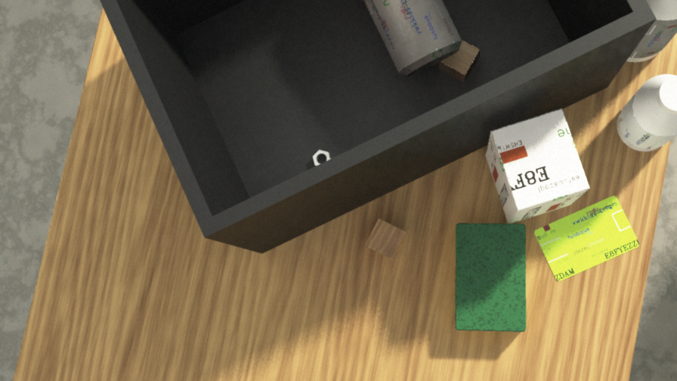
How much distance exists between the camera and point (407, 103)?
36.41 inches

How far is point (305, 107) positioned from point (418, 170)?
0.144m

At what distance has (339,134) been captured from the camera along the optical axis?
92.9 centimetres

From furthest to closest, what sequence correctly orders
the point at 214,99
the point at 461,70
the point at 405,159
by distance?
the point at 214,99, the point at 461,70, the point at 405,159

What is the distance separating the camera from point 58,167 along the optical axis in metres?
1.799

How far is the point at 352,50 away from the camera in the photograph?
93.9 centimetres

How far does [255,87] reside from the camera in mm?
946

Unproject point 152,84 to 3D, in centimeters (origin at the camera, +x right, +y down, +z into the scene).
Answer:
(-14.8, -8.4, 73.1)

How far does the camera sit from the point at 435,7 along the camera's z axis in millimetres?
844

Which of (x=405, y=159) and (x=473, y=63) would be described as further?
(x=473, y=63)

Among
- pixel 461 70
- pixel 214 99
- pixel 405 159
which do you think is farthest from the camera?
pixel 214 99

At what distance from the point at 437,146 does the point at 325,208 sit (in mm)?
120

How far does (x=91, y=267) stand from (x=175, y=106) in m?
0.256

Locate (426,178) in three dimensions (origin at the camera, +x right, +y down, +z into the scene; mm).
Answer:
(88, -12, 916)

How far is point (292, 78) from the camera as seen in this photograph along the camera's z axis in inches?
37.12

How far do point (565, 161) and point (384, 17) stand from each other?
214 mm

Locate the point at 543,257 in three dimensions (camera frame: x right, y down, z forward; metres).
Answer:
(0.199, 0.065, 0.893)

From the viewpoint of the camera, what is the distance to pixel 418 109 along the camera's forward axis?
0.923 m

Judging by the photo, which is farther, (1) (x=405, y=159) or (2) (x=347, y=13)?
(2) (x=347, y=13)

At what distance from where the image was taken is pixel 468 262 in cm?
87.1

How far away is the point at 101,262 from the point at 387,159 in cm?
36.3

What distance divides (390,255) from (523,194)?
0.163 meters
